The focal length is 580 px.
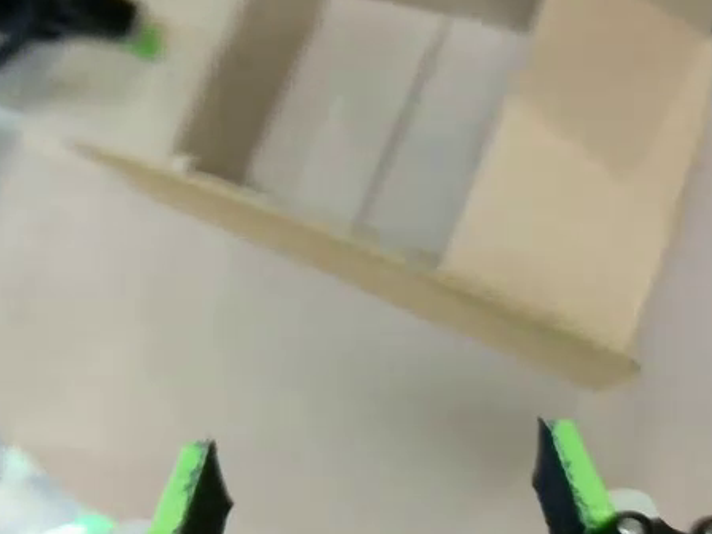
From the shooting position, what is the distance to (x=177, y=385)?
22.06 inches

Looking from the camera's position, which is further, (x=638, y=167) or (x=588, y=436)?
(x=588, y=436)

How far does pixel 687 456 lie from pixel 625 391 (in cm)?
7.7

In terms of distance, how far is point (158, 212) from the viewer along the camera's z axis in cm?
59.3

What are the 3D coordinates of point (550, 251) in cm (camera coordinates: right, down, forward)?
(12.1, -1.1, 34.8)

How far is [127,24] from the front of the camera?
0.377 m

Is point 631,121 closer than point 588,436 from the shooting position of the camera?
Yes

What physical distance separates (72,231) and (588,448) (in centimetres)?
60.2

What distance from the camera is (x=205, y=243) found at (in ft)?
1.855

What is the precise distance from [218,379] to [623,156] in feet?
1.341

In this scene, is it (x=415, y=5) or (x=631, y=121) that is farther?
(x=415, y=5)

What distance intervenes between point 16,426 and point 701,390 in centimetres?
76.9

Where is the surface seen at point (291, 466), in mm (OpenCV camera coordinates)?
(-59, 182, 506)

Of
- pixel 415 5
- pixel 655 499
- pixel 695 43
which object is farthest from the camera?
pixel 415 5

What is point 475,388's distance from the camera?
18.00 inches

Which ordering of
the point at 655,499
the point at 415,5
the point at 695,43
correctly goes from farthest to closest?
the point at 415,5, the point at 655,499, the point at 695,43

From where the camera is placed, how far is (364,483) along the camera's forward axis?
0.481 metres

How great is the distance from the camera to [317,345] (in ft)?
1.675

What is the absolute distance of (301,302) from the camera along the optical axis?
0.521m

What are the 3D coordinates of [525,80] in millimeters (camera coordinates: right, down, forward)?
(112, -126, 363)

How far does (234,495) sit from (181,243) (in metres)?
0.258

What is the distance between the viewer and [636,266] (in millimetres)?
327

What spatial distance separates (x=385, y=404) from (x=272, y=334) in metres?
0.124
